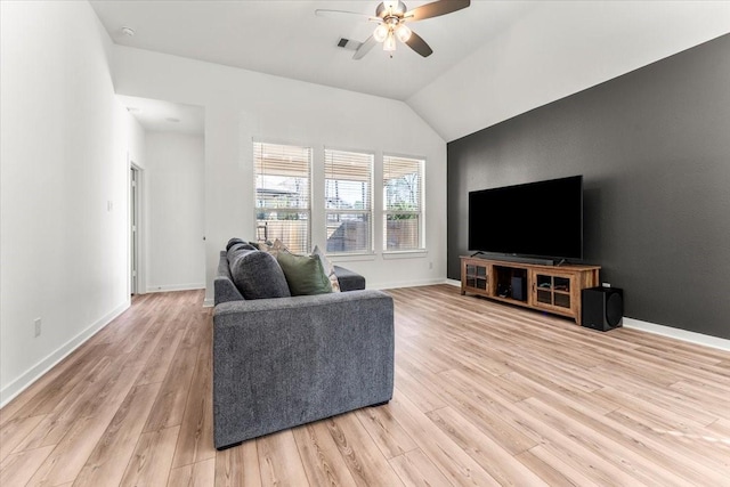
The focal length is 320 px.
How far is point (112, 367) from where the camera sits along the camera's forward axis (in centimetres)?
244

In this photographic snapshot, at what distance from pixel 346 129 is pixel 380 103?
32.5 inches

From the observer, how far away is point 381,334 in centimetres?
181

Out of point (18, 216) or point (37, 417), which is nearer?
point (37, 417)

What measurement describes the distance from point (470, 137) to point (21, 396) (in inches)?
234

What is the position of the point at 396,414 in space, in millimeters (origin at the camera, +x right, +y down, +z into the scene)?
(176, 958, 1798)

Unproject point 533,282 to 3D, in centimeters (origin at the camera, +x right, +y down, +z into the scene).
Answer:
(207, 48, 395)

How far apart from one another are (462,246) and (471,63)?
2862mm

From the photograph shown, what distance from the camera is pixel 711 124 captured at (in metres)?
2.82

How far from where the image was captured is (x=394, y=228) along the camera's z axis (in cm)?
570

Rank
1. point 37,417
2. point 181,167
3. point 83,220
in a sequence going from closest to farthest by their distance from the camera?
point 37,417 < point 83,220 < point 181,167

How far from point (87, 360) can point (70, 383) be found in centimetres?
44

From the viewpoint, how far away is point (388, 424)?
1702 millimetres

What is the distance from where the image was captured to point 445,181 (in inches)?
239

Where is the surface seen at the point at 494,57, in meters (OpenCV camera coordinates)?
(1.61, -2.31, 3.99)

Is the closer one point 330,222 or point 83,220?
point 83,220

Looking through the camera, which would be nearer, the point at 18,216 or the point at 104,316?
the point at 18,216

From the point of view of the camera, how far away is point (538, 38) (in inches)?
138

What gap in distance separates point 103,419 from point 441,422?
6.07 ft

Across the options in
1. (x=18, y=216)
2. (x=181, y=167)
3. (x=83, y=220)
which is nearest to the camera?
(x=18, y=216)

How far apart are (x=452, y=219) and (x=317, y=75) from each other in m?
3.30

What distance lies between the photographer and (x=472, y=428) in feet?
5.48

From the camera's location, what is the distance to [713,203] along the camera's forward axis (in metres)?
2.82
